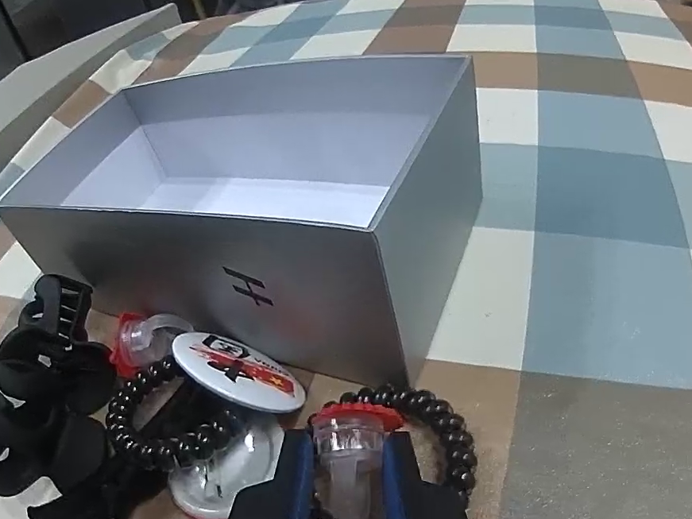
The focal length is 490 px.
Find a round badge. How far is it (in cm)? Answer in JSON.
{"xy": [222, 365], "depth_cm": 13.1}
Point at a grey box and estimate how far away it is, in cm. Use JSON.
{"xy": [288, 178], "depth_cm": 22.6}
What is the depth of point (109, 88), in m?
0.410
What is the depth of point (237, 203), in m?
0.224
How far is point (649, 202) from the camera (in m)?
0.172
